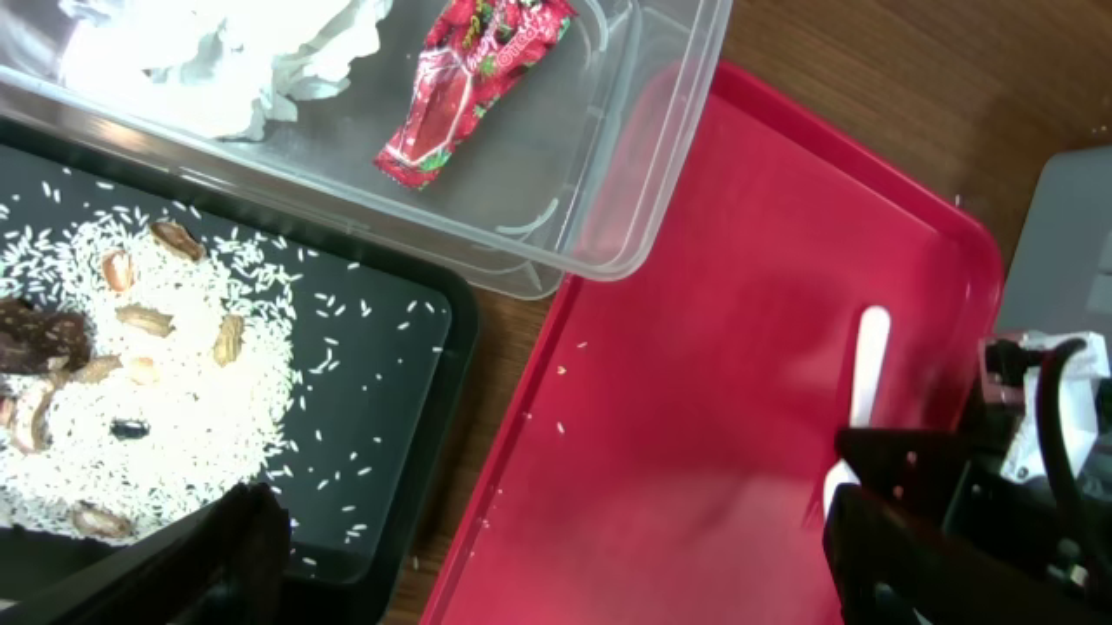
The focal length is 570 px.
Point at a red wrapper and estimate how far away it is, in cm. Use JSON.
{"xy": [492, 35], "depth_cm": 29.0}
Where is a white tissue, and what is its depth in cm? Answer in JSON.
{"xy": [198, 63], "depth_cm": 25.1}
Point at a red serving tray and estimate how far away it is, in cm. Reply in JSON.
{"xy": [643, 521], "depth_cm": 33.9}
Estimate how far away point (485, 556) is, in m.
0.31
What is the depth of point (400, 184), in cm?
29.4
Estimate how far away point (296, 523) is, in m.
0.29
